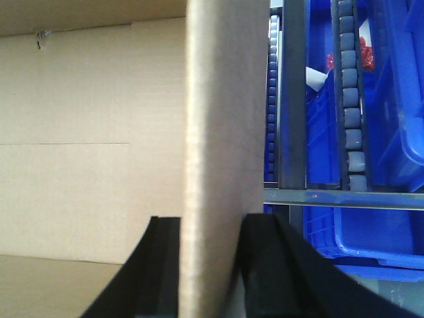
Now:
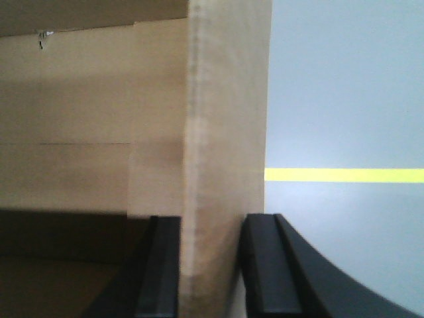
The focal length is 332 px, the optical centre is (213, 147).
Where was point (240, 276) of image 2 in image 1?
[239, 275]
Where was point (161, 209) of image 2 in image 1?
[163, 209]
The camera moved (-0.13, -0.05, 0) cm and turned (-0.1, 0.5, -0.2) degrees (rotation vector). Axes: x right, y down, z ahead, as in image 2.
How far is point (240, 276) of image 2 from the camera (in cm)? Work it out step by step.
In image 1: (239, 275)
Lens distortion: small
With the camera's turn undone = (239, 275) rotated by (0.1, -0.5, 0.2) degrees = (236, 274)
Shift in x = 236 - 240 = -4 px, too small to triangulate
Depth by eye ≈ 10.4 cm
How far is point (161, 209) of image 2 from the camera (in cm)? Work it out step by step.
In image 1: (163, 209)
Lens distortion: small
With the camera's turn undone = (163, 209) rotated by (0.1, -0.5, 0.2) degrees = (160, 208)
Shift in x = 160 - 161 = -1 px, too small to triangulate
Depth by eye ≈ 33.5 cm
